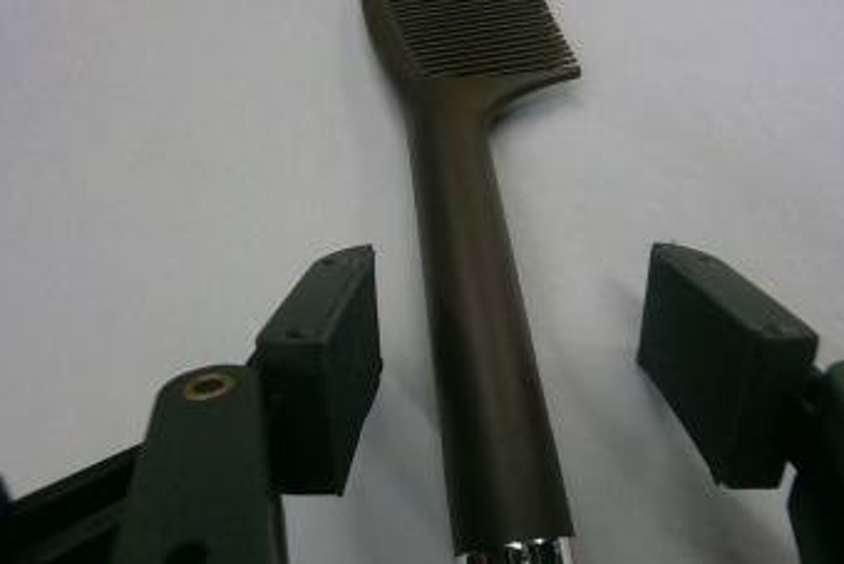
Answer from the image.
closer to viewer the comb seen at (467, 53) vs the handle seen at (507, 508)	The handle
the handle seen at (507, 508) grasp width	1.7 cm
